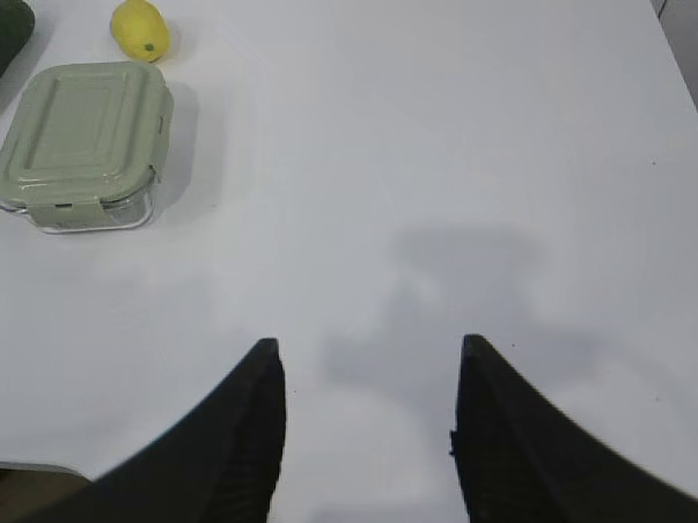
the lunch box located at (85, 144) less than 800 millimetres from the end effector fingertips -> yes
